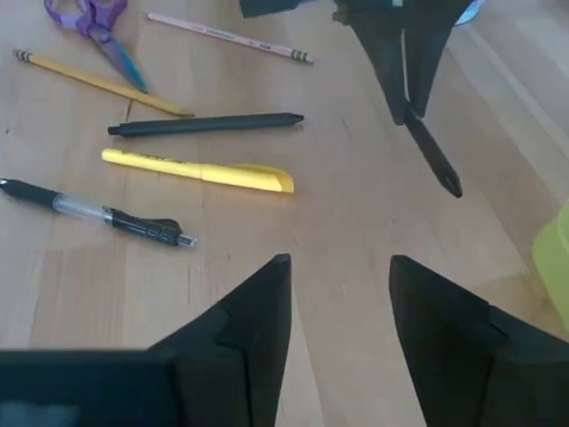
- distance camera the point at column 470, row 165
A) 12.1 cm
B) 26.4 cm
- B
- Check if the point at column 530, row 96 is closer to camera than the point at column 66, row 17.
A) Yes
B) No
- A
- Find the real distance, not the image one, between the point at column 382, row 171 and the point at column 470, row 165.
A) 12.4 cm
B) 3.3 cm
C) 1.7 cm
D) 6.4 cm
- D
